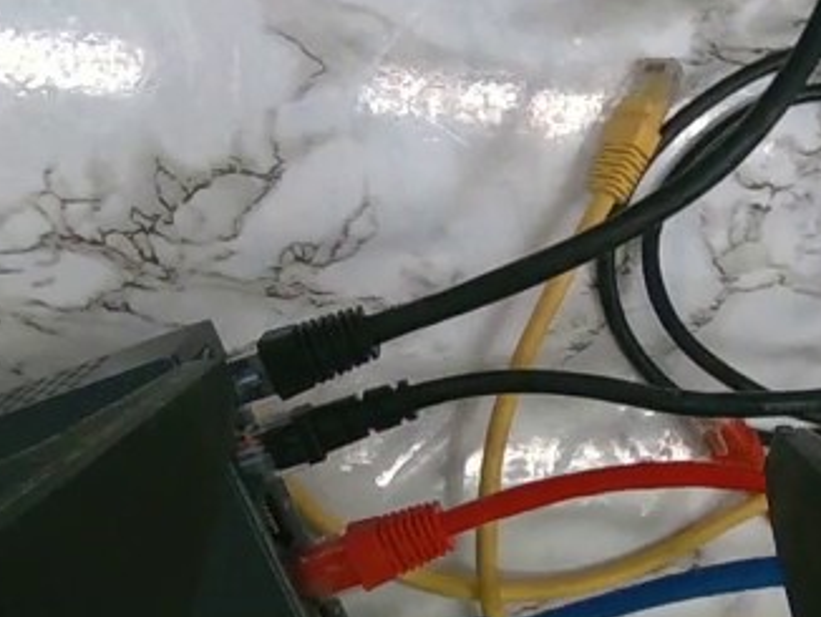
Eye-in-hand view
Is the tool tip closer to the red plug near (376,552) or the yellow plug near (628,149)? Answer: The red plug.
